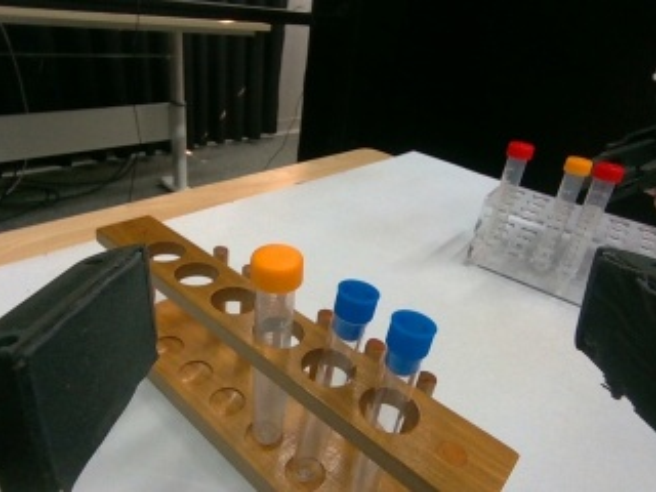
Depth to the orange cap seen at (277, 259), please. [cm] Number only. 18
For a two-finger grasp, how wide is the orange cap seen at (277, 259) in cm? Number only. 2
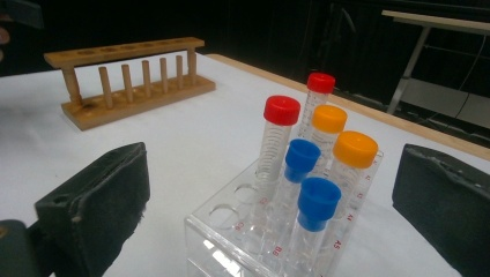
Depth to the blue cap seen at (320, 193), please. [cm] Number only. 10
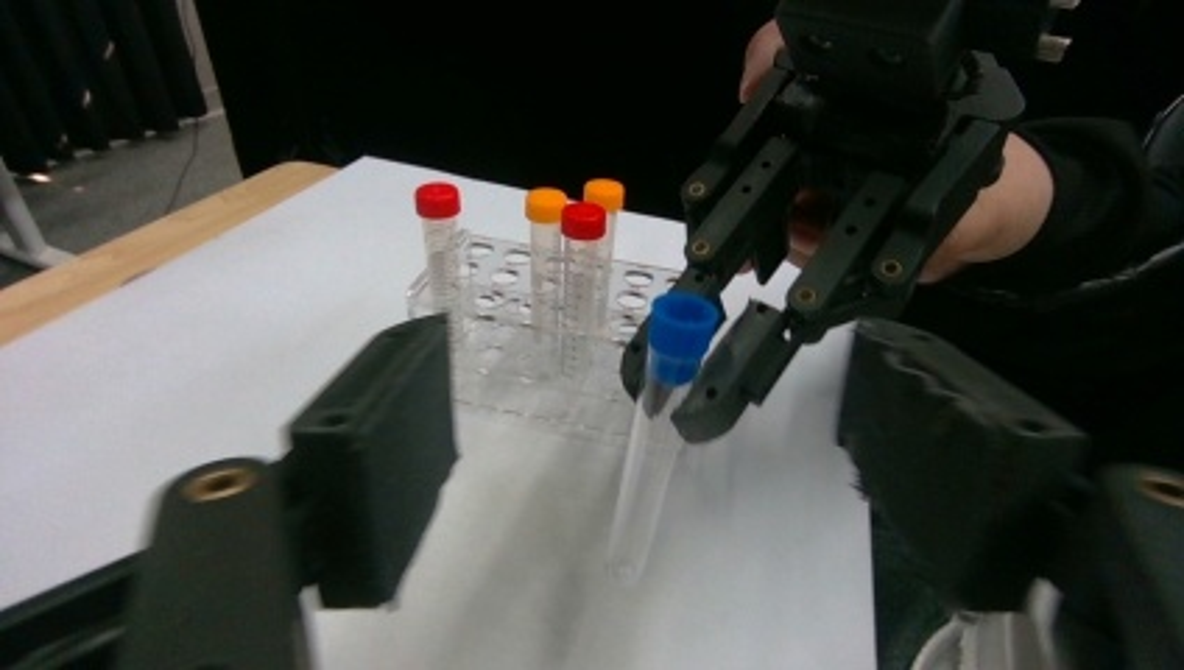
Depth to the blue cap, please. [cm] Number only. 16
